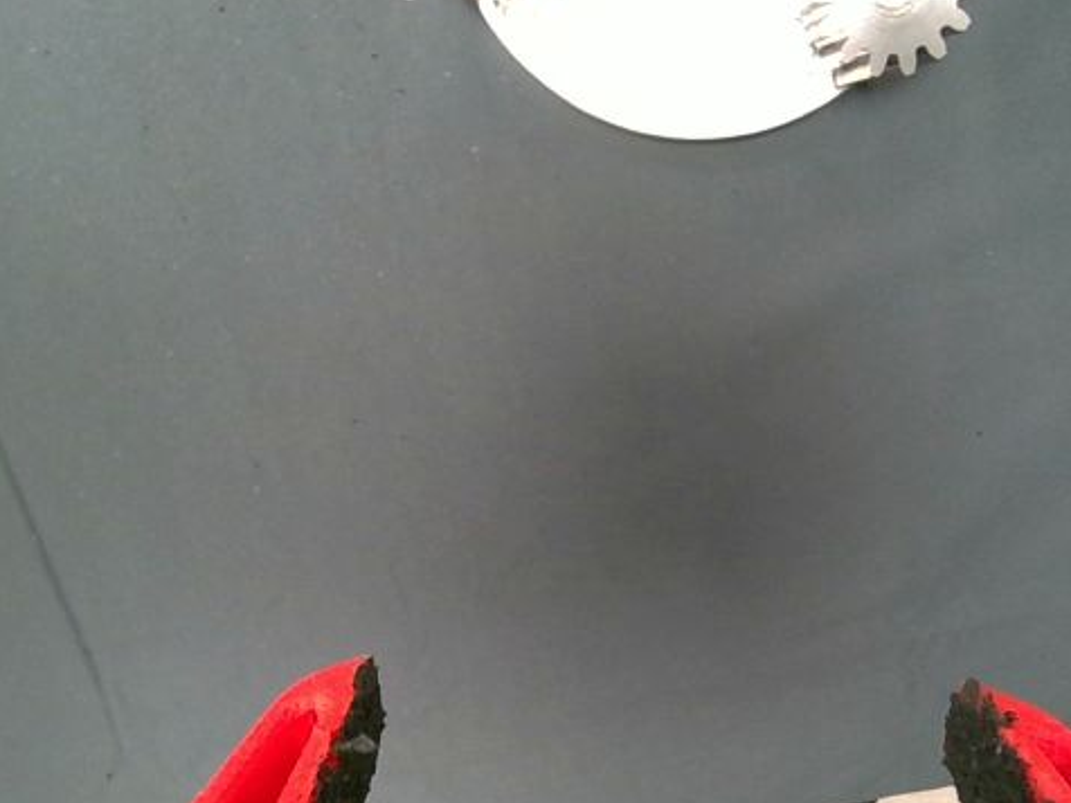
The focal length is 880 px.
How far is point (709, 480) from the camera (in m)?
0.289
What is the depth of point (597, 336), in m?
0.270
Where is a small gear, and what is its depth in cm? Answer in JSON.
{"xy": [887, 1], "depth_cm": 23.4}
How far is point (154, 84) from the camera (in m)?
0.237
